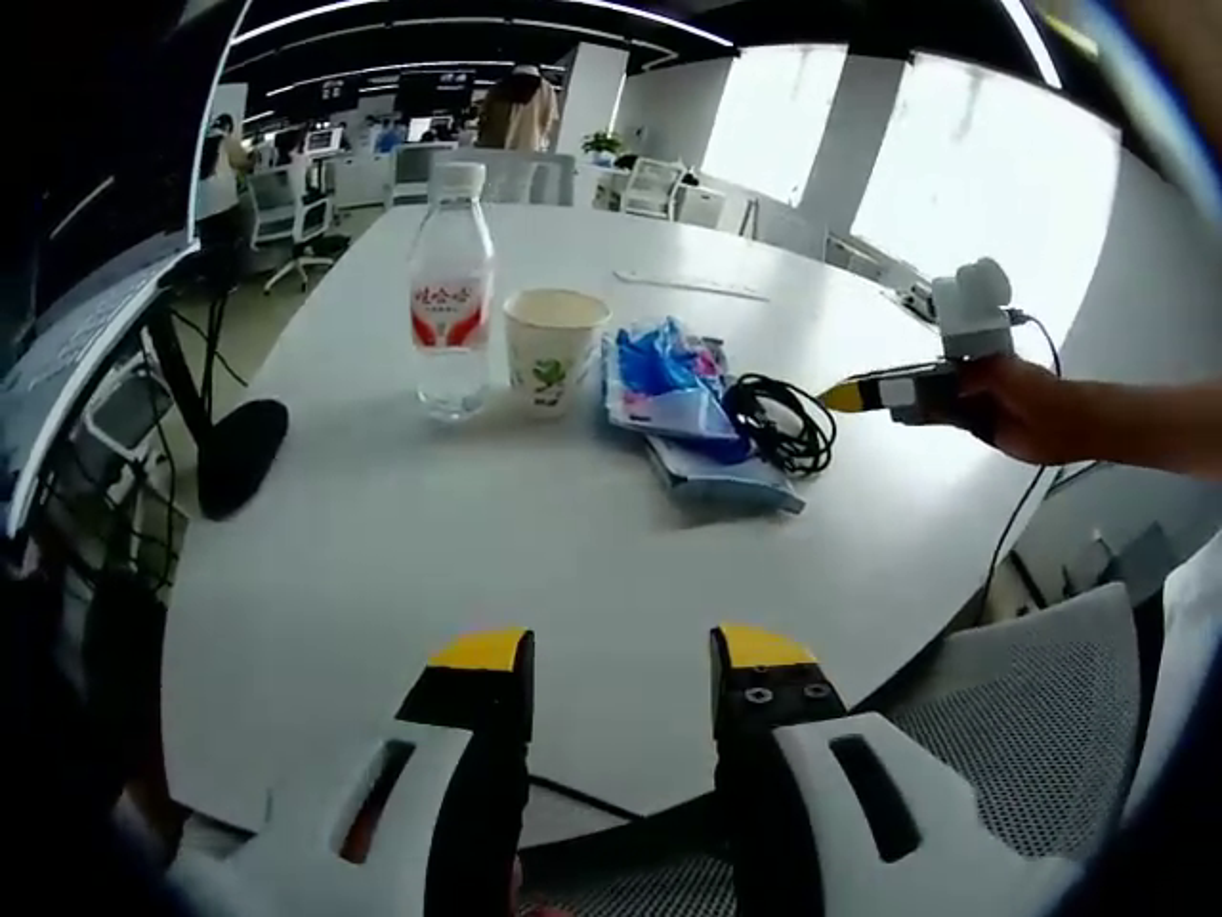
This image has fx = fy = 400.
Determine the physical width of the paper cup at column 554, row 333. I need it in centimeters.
roughly 5.7 centimeters
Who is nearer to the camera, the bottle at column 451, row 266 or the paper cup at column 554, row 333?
the bottle
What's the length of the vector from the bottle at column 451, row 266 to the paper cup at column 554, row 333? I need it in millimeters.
roughly 77 millimeters
